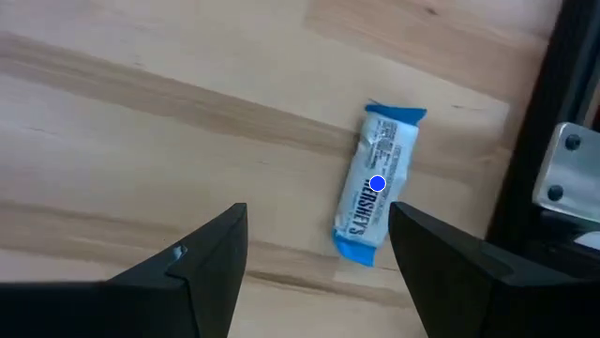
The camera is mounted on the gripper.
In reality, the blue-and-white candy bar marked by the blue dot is 3.0cm wide.
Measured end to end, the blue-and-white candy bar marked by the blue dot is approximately 8.8cm.
